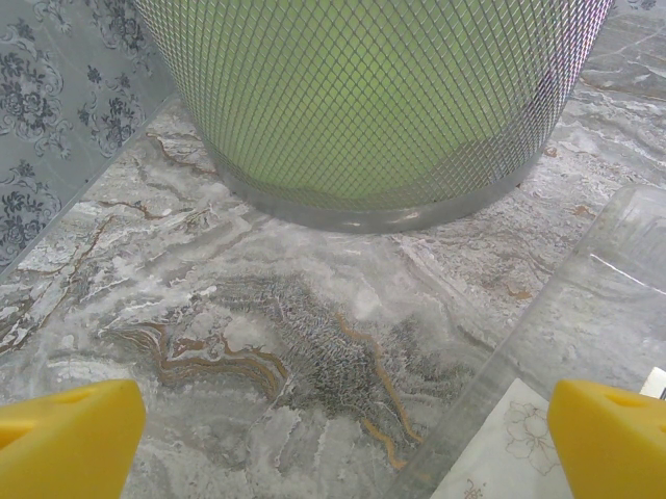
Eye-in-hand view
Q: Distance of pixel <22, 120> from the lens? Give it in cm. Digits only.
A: 26.6
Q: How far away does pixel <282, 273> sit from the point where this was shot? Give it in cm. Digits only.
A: 19.2
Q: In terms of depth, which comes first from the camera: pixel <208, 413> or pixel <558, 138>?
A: pixel <208, 413>
